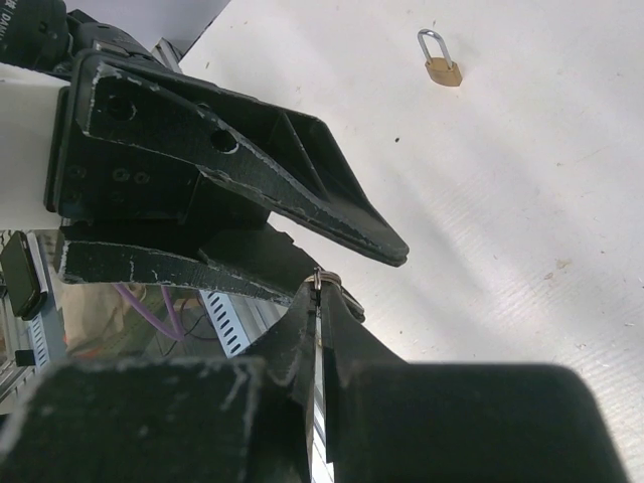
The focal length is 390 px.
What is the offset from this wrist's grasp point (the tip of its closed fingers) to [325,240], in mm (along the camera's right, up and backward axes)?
(4, 21, -262)

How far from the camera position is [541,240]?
1.021 ft

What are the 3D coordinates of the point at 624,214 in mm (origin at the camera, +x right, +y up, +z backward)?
(223, 22, -287)

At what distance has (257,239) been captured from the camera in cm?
18.7

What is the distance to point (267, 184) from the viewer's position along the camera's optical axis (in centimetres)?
14.1

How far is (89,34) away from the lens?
194 millimetres

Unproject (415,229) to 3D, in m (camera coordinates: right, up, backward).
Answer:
(0.085, 0.013, -0.365)

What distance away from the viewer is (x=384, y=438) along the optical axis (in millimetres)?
31

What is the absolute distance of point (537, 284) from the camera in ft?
1.008

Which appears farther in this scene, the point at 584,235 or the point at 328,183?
the point at 584,235

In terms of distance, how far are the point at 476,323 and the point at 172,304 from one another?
0.367 metres

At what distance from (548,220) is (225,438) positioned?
34.0 cm

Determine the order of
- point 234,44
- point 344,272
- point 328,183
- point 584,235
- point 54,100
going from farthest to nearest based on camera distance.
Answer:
1. point 234,44
2. point 344,272
3. point 584,235
4. point 328,183
5. point 54,100

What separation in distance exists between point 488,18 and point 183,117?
14.09 inches

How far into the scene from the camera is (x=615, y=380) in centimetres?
27.3

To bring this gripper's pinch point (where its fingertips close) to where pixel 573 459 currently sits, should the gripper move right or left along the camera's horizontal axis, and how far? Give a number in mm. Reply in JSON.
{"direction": "right", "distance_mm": 20}

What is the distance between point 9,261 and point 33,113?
767mm

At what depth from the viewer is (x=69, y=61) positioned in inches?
6.99

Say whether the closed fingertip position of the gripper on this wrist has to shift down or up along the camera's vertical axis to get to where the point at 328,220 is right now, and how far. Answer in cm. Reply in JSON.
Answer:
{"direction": "up", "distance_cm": 2.6}

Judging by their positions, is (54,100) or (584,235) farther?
(584,235)

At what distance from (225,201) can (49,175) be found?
0.069m

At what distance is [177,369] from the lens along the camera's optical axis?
1.34 inches

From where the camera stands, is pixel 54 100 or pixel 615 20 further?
pixel 615 20

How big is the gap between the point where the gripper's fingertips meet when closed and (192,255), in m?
0.055

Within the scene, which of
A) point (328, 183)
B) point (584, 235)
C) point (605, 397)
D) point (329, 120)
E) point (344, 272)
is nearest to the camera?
point (328, 183)

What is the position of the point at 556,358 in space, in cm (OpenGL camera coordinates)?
(17.6, -8.6, -29.2)

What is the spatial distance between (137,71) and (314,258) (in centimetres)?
30.2
